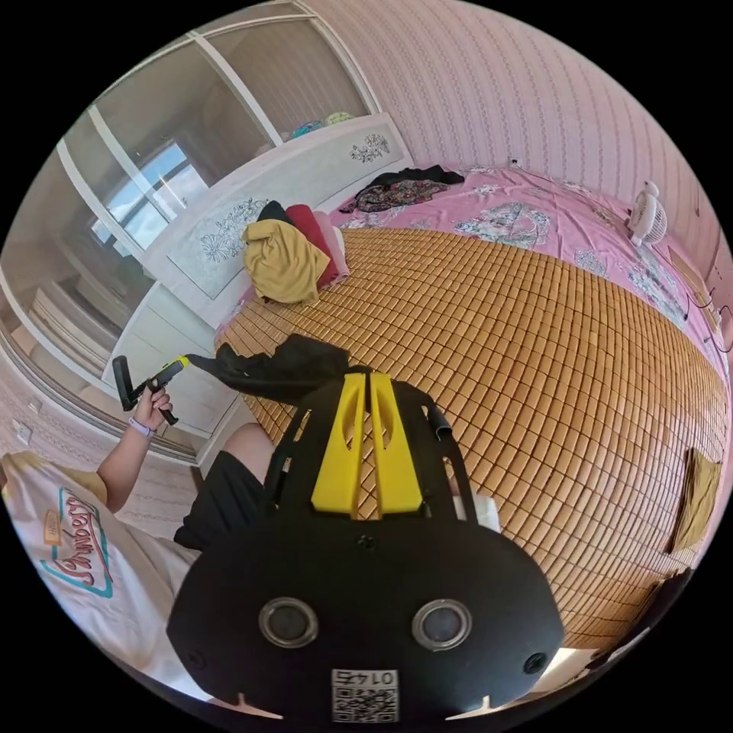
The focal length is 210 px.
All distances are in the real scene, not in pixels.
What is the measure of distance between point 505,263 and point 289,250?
65.9 cm

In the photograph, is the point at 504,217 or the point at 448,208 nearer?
the point at 504,217

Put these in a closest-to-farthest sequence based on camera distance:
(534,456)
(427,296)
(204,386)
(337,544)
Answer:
(337,544), (534,456), (427,296), (204,386)

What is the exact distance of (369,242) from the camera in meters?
0.79

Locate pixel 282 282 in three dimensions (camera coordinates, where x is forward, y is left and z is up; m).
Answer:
(0.622, 0.276, 0.293)

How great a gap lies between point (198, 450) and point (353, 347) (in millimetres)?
1747

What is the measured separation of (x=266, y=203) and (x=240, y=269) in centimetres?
38.5

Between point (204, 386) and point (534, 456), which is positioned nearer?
point (534, 456)

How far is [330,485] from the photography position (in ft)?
0.20

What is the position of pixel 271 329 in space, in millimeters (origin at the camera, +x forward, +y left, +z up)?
(716, 347, 157)

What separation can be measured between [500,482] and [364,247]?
0.87 metres

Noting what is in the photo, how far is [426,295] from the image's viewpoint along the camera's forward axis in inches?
21.03

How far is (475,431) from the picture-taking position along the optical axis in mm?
344

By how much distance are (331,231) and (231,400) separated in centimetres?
136.6

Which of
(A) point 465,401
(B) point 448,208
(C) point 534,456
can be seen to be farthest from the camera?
(B) point 448,208

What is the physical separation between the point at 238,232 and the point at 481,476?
132.7 cm

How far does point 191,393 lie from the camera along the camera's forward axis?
114.4 centimetres

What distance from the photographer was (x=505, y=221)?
0.60 meters

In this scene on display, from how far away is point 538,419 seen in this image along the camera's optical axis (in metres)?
0.31

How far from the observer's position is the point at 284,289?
63.5cm

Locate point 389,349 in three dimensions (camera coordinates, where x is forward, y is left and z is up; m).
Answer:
(0.492, -0.050, 0.055)

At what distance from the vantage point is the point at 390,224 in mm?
823

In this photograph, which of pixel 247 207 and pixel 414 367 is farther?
pixel 247 207
